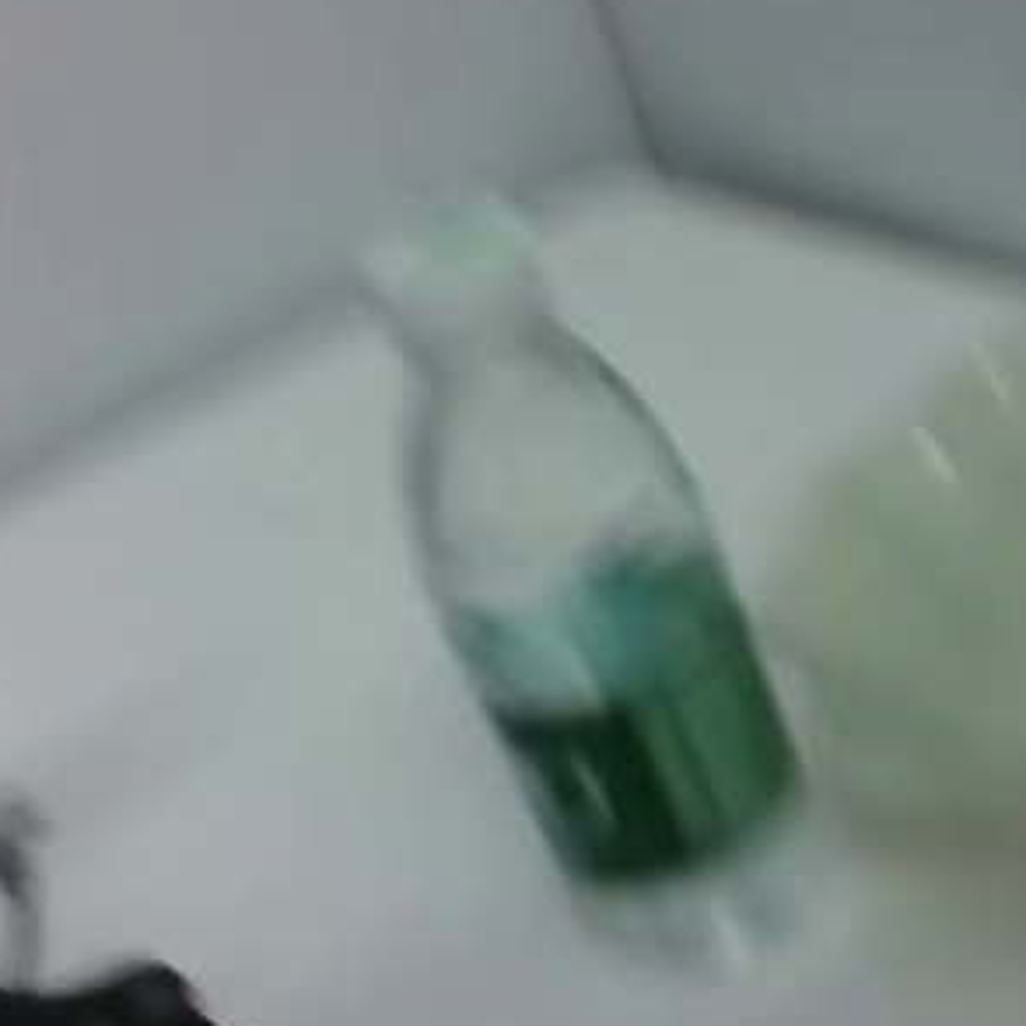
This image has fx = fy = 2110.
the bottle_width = 5.9 centimetres
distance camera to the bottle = 42.6 centimetres
